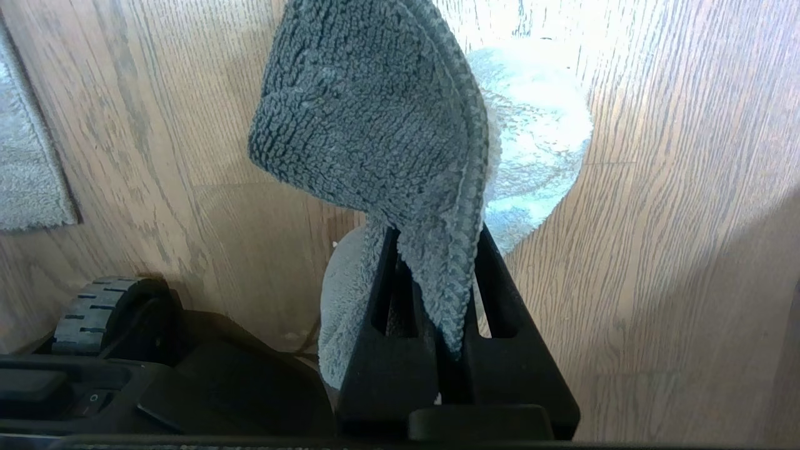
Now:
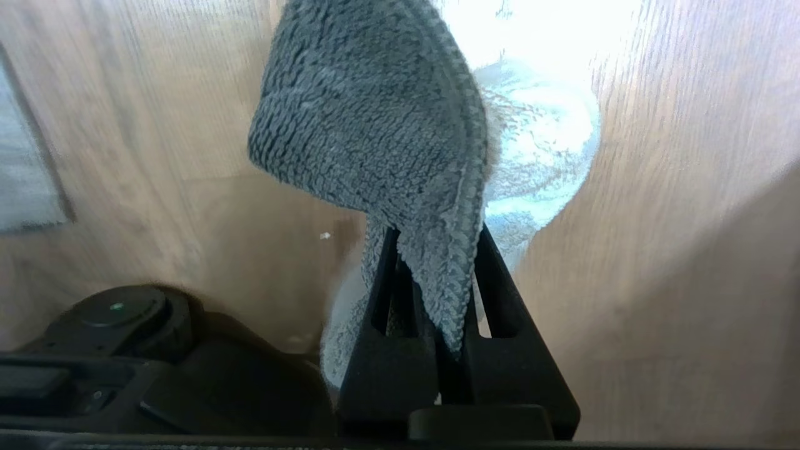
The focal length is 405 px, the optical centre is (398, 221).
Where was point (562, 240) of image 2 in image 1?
[567, 256]
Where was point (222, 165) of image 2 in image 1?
[233, 173]
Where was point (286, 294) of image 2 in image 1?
[291, 301]
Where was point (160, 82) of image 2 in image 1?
[175, 88]
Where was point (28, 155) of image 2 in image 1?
[37, 157]
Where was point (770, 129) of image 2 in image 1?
[773, 155]
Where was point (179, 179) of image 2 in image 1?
[189, 185]
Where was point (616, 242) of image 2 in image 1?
[619, 259]
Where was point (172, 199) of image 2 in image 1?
[181, 204]
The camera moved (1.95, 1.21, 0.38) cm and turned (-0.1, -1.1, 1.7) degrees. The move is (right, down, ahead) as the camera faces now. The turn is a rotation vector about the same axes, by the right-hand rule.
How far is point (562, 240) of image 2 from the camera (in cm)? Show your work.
Match in image 1: (567, 256)
Lens distortion: small
With the camera's turn undone = (567, 256) rotated by (0.1, 1.1, -1.7) degrees = (577, 250)
Disparity in x = 577 − 562 = 15 px
Pixels from centre = 577 − 398 = 179 px
Depth = (focal length × move right − pixels from centre × move ahead) / disparity = (405 × 1.95 − 179 × 0.38) / 15 = (789.75 − 68.02) / 15 = 721.73 / 15 = 48.1 cm
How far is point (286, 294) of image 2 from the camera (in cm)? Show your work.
Match in image 1: (291, 301)
Lens distortion: small
With the camera's turn undone = (291, 301) rotated by (0.1, 1.1, -1.7) degrees = (302, 303)
Disparity in x = 302 − 286 = 16 px
Pixels from centre = 302 − 398 = -96 px
Depth = (focal length × move right − pixels from centre × move ahead) / disparity = (405 × 1.95 − (-96) × 0.38) / 16 = (789.75 − (-36.48)) / 16 = 826.23 / 16 = 51.6 cm
